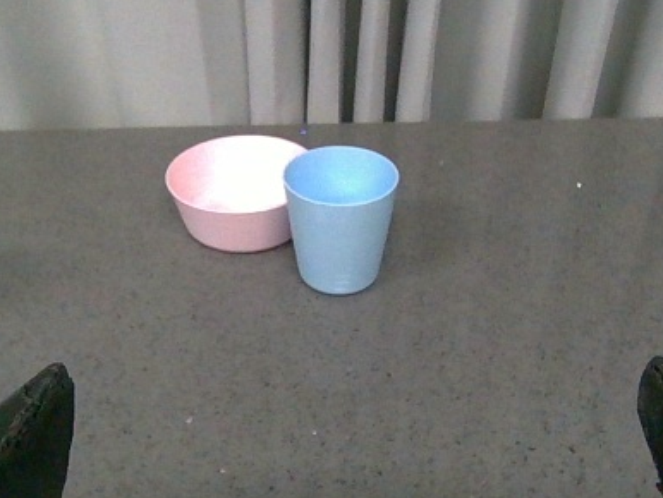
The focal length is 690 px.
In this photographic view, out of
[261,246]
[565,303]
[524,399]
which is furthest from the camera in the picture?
[261,246]

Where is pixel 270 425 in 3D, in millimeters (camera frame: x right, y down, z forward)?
(-34, 98, 383)

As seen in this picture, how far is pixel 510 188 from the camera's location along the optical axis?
60.7 centimetres

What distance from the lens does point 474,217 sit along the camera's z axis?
565 millimetres

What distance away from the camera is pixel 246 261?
50.9cm

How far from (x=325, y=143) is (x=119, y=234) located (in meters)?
0.231

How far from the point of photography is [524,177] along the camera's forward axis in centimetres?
62.2

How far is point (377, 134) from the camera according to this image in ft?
2.269

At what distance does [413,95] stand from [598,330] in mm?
330

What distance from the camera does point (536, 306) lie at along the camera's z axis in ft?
1.552

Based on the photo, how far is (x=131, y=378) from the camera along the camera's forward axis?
408 millimetres

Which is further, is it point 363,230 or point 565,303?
point 565,303

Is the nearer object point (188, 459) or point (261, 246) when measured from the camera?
point (188, 459)

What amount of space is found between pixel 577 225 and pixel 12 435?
0.534 m

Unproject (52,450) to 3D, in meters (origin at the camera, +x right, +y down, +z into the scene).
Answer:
(-0.037, 0.027, 0.090)

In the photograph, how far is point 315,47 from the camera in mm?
653

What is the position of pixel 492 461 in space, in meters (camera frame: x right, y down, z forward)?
(0.084, 0.111, 0.367)

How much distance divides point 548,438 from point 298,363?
14.9 cm

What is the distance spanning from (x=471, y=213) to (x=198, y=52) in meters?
0.308

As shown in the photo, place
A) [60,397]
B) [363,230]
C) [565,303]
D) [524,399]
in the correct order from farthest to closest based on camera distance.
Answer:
[565,303] > [363,230] > [524,399] > [60,397]

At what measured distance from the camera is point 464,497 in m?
0.349

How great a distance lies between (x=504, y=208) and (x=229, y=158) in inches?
9.24
